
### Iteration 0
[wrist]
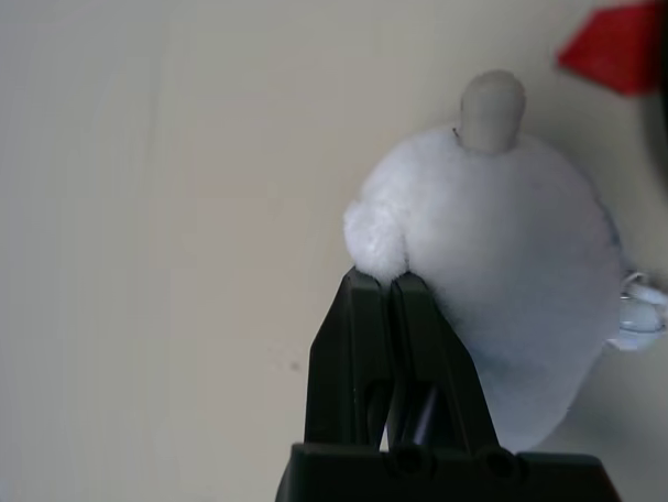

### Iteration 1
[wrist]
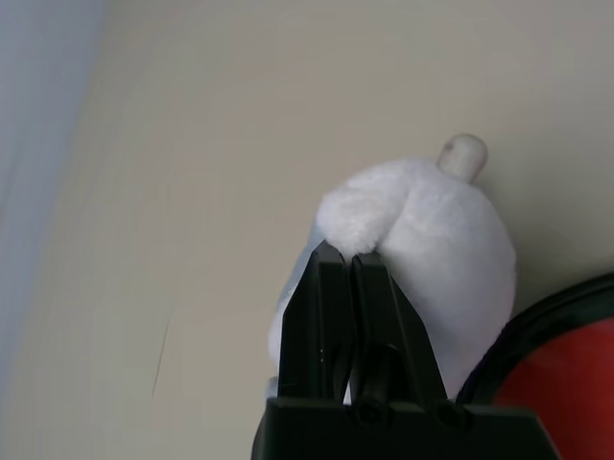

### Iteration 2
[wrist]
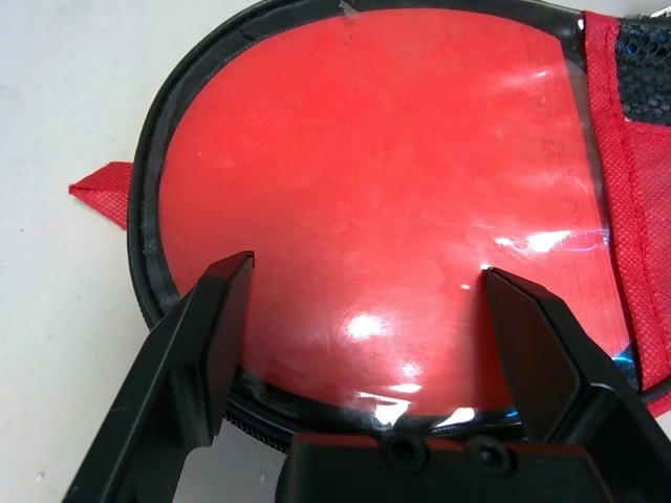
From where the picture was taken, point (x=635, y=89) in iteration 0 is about 12.8 centimetres away.
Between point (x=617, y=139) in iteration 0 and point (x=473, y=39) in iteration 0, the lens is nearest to point (x=617, y=139) in iteration 0.
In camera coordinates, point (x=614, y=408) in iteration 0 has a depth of 14.2 centimetres.
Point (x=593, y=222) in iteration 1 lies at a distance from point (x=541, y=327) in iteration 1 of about 4.8 centimetres.
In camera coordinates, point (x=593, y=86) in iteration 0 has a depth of 13.5 centimetres.
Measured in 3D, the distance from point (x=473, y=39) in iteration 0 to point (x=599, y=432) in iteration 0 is 14.5 centimetres.
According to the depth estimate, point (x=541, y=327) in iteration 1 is 15.2 centimetres from the camera.
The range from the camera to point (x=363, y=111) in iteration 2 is 15.1 centimetres.
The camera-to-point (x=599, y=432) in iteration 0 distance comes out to 14.5 centimetres.
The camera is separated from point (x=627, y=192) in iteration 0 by 13.1 centimetres.
